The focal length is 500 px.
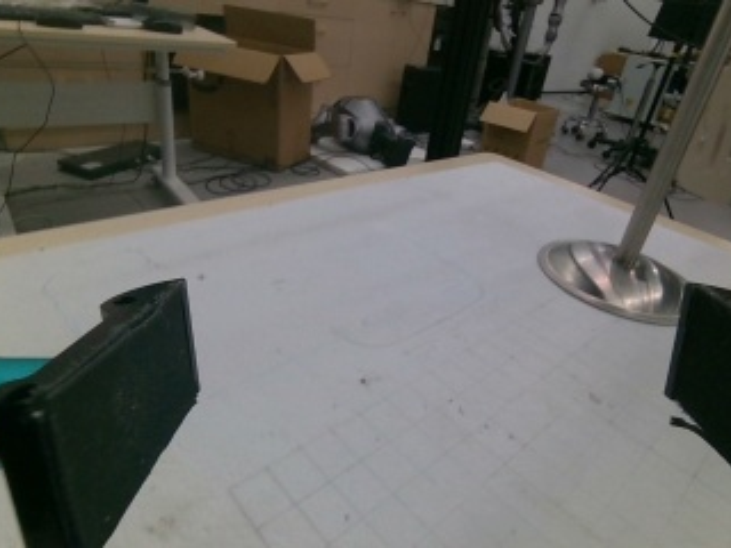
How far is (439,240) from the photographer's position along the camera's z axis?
1.566 feet

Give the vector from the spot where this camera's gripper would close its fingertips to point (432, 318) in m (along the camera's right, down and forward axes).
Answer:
(0.036, 0.025, 0.250)

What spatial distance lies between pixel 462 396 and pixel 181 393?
24.2cm

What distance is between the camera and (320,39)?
8.968 feet

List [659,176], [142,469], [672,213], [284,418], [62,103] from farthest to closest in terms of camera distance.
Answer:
[672,213]
[62,103]
[659,176]
[284,418]
[142,469]

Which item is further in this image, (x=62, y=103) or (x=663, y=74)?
(x=663, y=74)

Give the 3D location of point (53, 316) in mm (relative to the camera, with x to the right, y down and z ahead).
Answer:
(-195, 26, 315)

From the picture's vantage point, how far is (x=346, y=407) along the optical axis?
0.277 meters

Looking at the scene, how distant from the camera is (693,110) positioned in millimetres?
369

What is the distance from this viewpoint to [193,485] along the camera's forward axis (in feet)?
0.739

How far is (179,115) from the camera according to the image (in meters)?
2.467

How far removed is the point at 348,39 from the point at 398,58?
479mm

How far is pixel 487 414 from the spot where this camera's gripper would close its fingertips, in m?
0.195

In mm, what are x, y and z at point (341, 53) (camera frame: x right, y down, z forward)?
(-137, -1278, 2872)

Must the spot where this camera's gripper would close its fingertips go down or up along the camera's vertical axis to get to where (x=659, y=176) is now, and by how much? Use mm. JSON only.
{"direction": "up", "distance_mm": 87}

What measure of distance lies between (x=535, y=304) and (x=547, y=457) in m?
0.160

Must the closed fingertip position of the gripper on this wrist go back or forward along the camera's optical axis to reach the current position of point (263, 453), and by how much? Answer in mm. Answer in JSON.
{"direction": "forward", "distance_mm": 132}

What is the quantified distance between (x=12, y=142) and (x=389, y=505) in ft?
8.229

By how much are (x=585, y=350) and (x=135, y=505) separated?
294mm

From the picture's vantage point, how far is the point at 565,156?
3299 millimetres

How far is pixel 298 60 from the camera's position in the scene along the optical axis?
7.062ft

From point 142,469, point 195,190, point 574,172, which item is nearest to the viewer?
point 142,469

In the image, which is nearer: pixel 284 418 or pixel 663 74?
pixel 284 418

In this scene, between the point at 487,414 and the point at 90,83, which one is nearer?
the point at 487,414

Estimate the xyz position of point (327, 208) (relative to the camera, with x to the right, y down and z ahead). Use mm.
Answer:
(-38, -67, 511)

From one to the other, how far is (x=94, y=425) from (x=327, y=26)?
9.887ft

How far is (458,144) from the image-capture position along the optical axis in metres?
1.643
